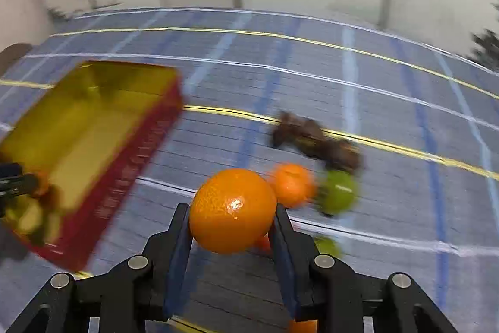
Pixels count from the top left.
Q1. So how far away from us is the orange at (235, 205) in this picture?
A1. Depth: 99 mm.

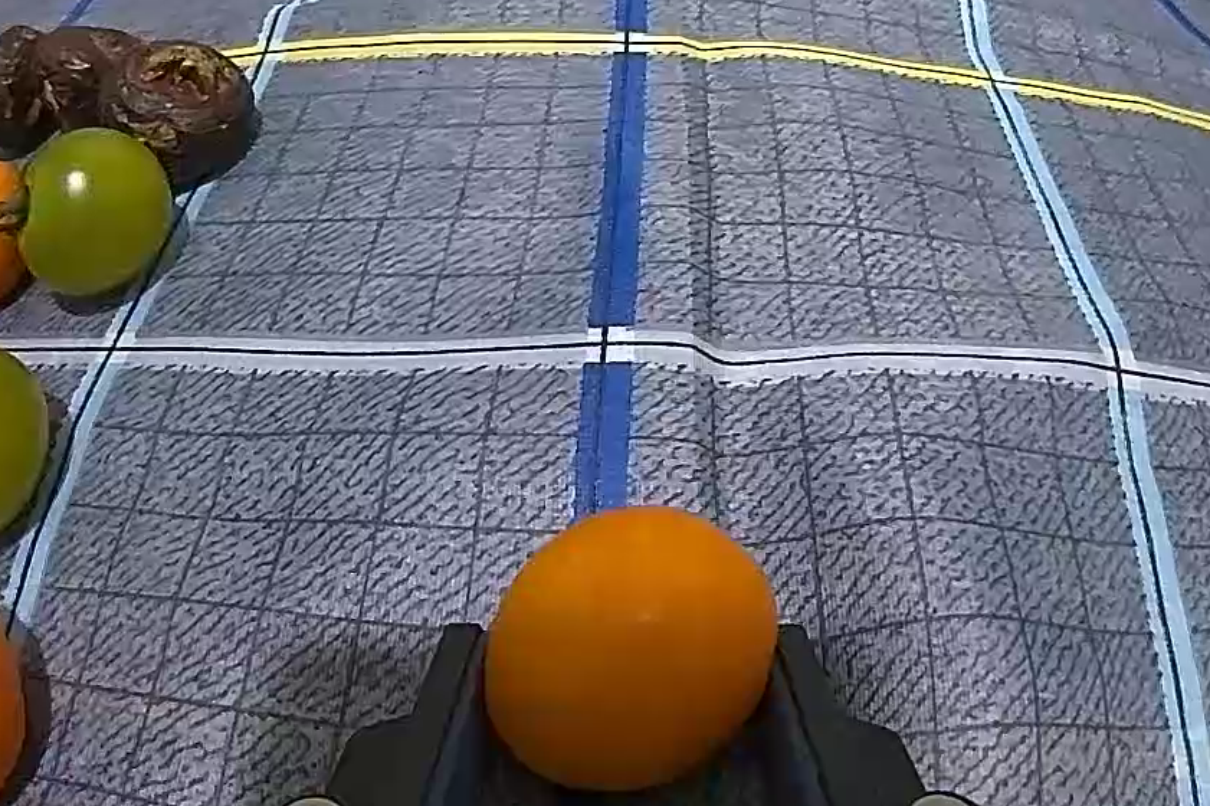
Q2. So how far away from us is the orange at (630, 639) in this picture?
A2. Depth: 99 mm.

